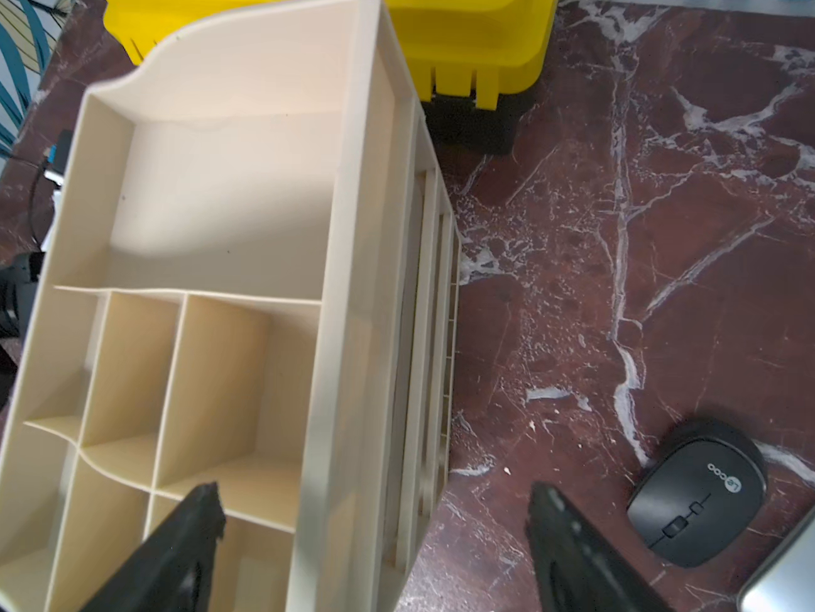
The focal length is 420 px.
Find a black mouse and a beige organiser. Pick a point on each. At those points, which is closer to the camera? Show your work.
Black mouse: pixel (702, 491), depth ≈ 28.8 cm
Beige organiser: pixel (262, 92), depth ≈ 18.0 cm
Comparison: 18.0 < 28.8
Answer: beige organiser
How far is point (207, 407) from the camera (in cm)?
14.9
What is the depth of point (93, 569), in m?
0.15
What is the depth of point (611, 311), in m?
0.35
